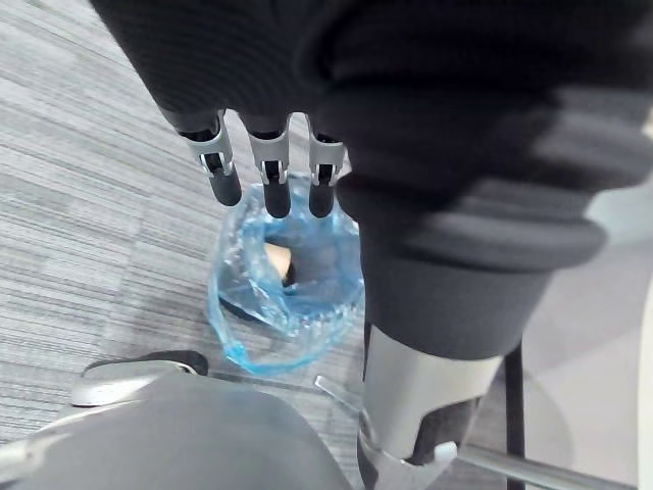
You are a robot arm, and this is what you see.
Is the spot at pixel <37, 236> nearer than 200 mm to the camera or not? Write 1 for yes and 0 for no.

0

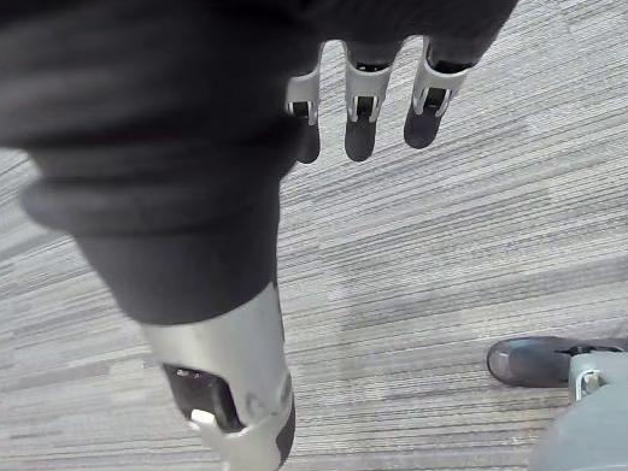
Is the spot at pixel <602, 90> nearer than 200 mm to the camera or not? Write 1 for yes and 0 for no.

0

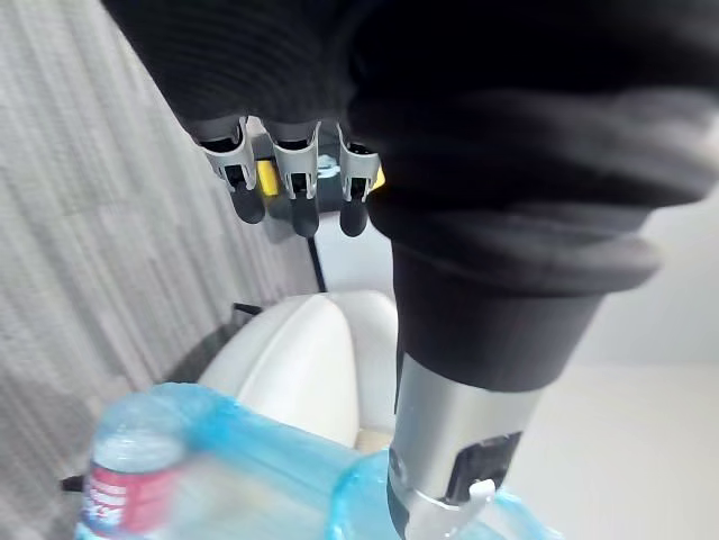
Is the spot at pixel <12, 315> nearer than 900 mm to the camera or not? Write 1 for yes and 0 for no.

1

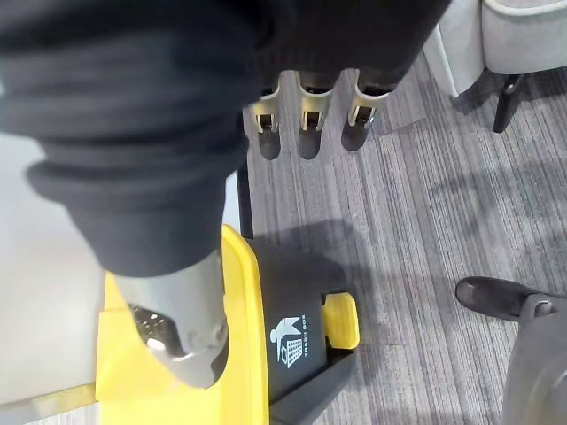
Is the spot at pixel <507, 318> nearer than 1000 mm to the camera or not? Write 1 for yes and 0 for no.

1

